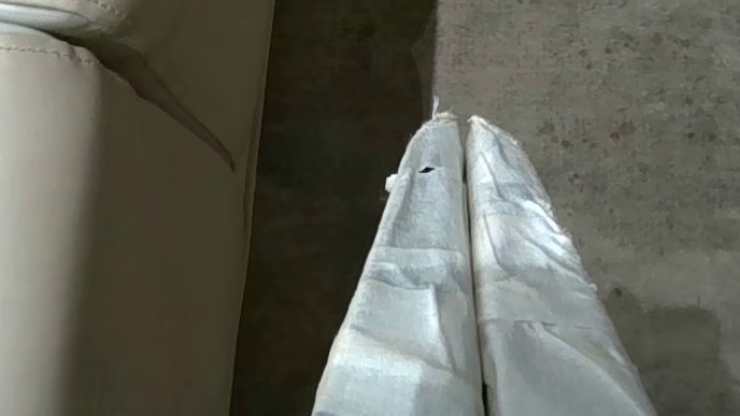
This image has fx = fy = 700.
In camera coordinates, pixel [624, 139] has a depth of 66.5 centimeters.
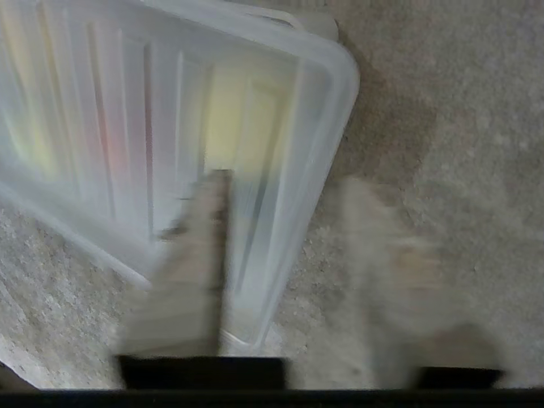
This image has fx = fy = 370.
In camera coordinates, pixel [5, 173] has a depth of 45.1 centimeters.
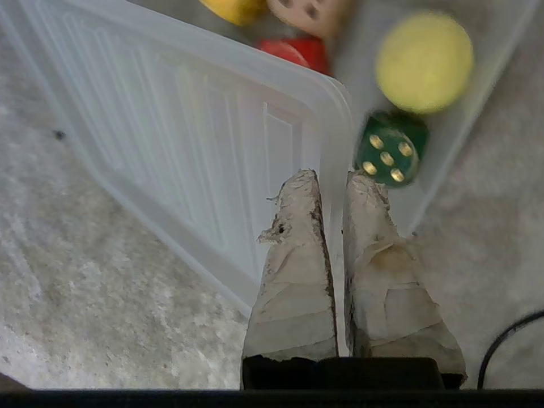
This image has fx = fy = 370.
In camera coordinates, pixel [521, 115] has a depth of 28.7 centimeters.
